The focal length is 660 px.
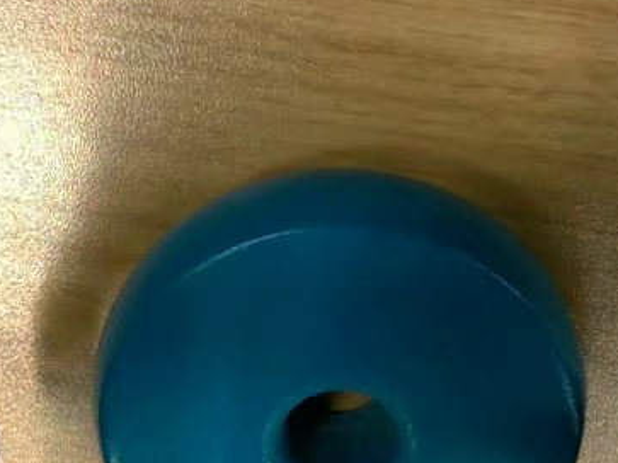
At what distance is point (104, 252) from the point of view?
10.0 centimetres

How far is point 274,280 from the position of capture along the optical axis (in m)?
0.076

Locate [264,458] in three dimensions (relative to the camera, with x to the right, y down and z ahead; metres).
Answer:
(-0.005, 0.028, 0.084)

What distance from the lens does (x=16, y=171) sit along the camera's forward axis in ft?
0.312

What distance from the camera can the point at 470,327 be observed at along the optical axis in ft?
0.255

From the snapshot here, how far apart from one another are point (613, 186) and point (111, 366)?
0.238 feet

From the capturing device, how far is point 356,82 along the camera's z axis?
89mm

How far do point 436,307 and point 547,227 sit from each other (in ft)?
0.098

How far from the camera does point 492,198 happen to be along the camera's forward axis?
9.5cm

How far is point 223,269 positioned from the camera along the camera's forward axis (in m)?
0.076

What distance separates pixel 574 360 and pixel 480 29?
44 millimetres

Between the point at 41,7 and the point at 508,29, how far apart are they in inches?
2.47

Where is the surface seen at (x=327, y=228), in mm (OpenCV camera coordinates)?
(2, 0, 74)

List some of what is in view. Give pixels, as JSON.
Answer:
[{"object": "dark blue ring", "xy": [343, 315]}]

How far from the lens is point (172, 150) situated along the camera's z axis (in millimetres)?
94
